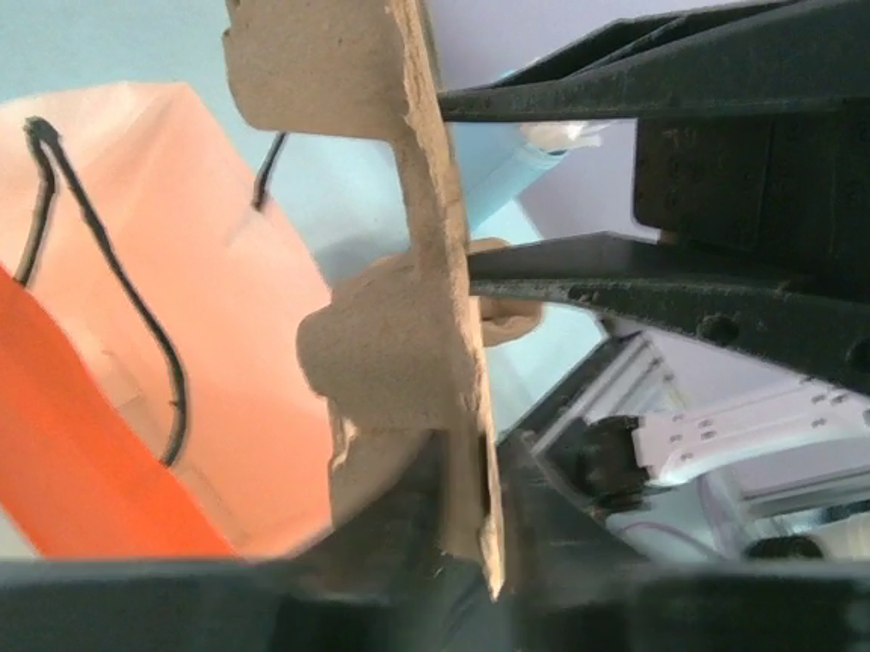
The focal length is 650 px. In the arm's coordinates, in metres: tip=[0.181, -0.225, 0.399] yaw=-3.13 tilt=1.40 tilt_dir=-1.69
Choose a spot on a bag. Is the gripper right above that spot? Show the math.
Bag: at (70, 385)
Spot straight below the gripper: (121, 607)
Offset right in the picture ≈ -0.074 m
Offset up in the picture ≈ 0.048 m
Picture right, in the arm's axes = (cos(yaw), sin(yaw)) = (cos(-3.13), sin(-3.13)) = (-1.000, -0.012)
Picture up, in the arm's axes = (-sin(yaw), cos(yaw)) = (0.012, -1.000)
Move = offset right × picture right + offset up × picture up = -0.074 × (-1.000, -0.012) + 0.048 × (0.012, -1.000) = (0.075, -0.047) m
Target = tip + move = (0.181, -0.225) + (0.075, -0.047) = (0.256, -0.272) m
Distance to move = √(0.075² + (-0.047)²) = 0.089 m
Lined up (within 0.02 m)? 0.089 ≥ 0.02, so no
